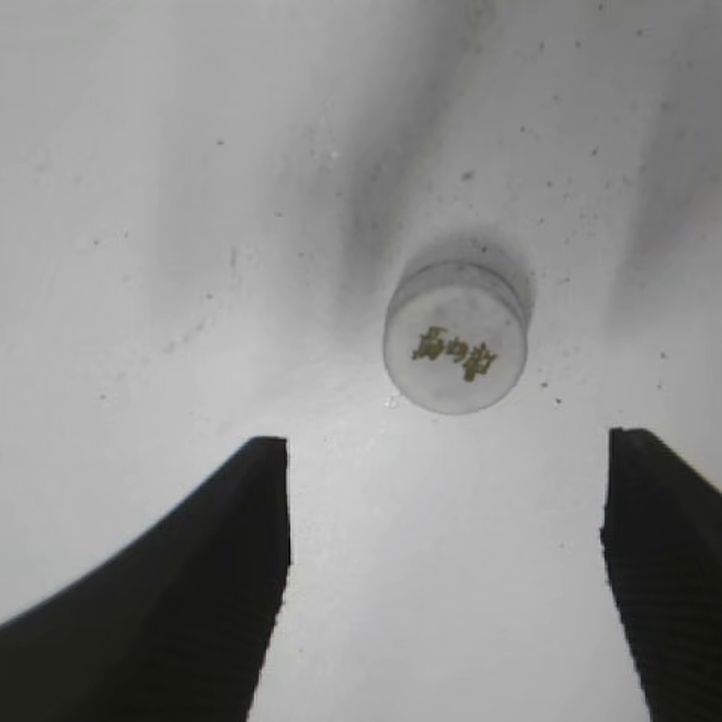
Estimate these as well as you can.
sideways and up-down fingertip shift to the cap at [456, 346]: Right by 0.2 cm, up by 0.9 cm.
